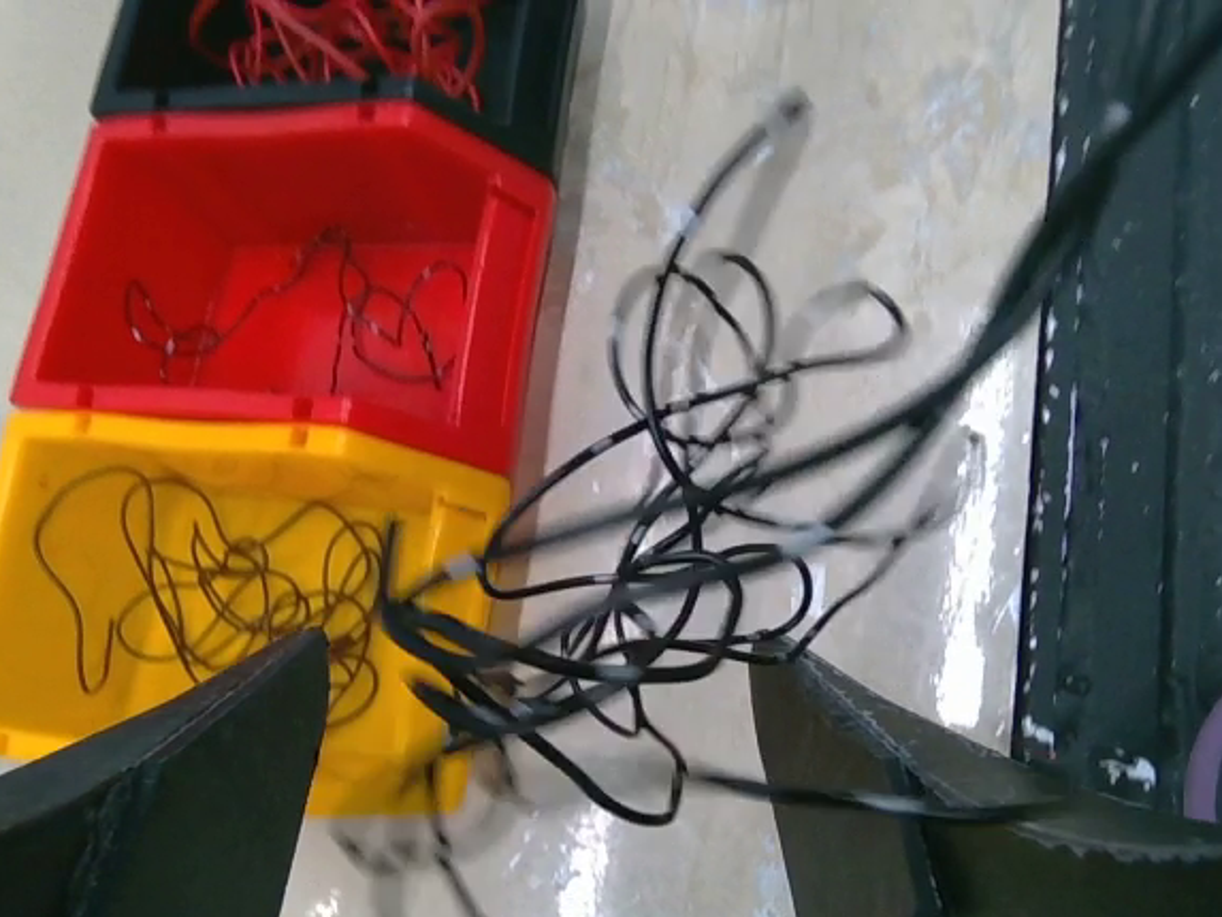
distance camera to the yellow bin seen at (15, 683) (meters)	0.30
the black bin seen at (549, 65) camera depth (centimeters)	33
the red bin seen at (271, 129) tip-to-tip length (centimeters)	18
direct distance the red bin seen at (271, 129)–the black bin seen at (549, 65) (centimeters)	11
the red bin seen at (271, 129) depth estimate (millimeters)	304
